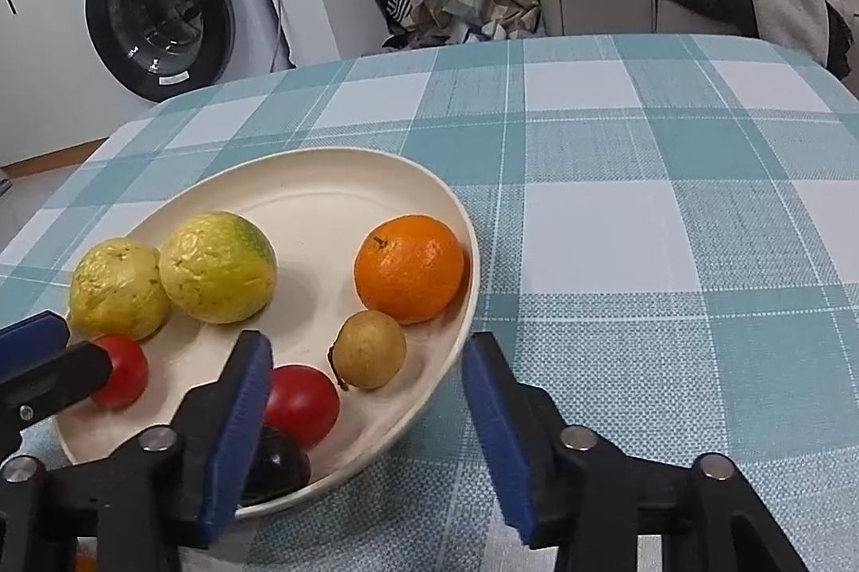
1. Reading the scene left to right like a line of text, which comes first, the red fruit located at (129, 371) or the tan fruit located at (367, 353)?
The red fruit.
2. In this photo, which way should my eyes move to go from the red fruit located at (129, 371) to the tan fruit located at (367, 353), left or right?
Right.
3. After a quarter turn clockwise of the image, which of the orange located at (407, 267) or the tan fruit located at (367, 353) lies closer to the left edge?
The tan fruit.
